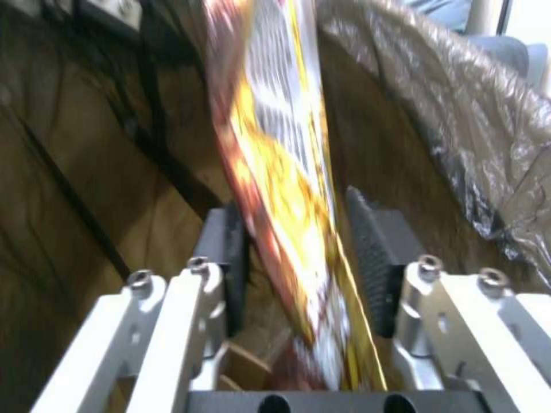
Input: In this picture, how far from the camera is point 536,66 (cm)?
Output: It's roughly 68.7 centimetres from the lens.
